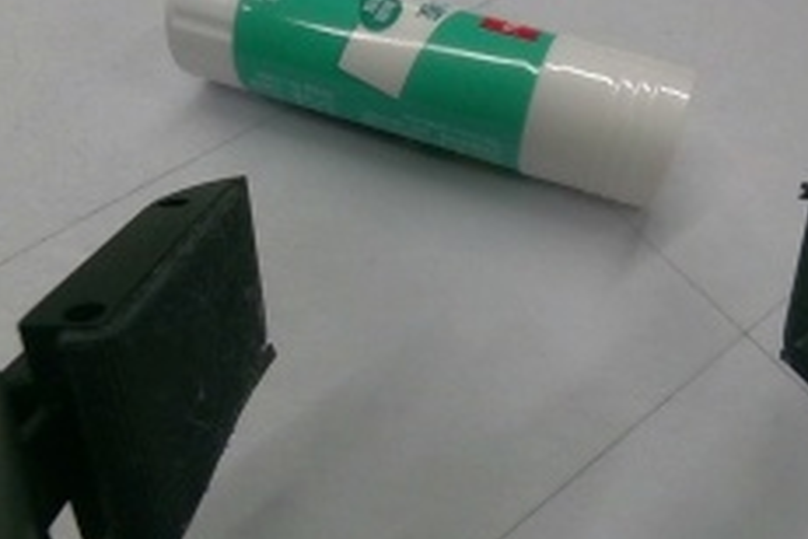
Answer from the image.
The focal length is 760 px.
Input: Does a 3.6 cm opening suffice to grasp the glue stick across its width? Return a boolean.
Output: True
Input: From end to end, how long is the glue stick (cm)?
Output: 9.5 cm.
